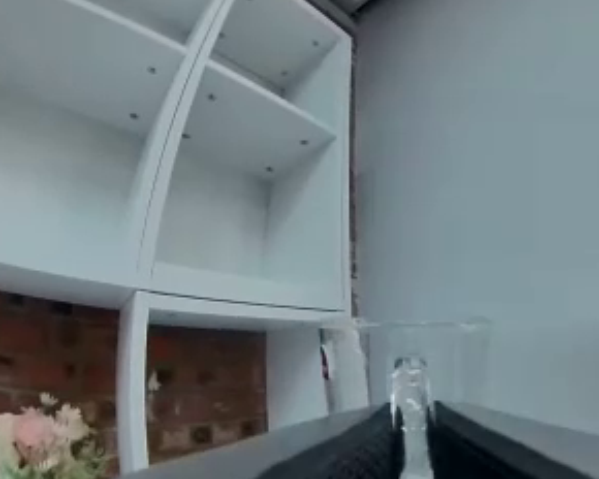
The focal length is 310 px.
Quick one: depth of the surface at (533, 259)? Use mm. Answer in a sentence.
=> Relative to the camera, the surface at (533, 259) sits at a depth of 512 mm.
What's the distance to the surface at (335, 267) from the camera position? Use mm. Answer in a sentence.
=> Along the camera's viewing axis, the surface at (335, 267) is 500 mm out.
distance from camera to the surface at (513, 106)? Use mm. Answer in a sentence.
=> The surface at (513, 106) is at a depth of 616 mm.
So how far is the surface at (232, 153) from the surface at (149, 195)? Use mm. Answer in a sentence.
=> The Euclidean distance from the surface at (232, 153) to the surface at (149, 195) measures 322 mm.
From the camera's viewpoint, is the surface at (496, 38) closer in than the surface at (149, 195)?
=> No.
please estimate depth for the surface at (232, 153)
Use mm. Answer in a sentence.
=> Along the camera's viewing axis, the surface at (232, 153) is 661 mm out.
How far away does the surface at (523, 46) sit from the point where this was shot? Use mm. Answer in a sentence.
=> The surface at (523, 46) appears at a camera distance of 615 mm.
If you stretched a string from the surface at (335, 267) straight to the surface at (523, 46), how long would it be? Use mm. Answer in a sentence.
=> Taking depth into account, the surface at (335, 267) and the surface at (523, 46) are 781 mm apart.
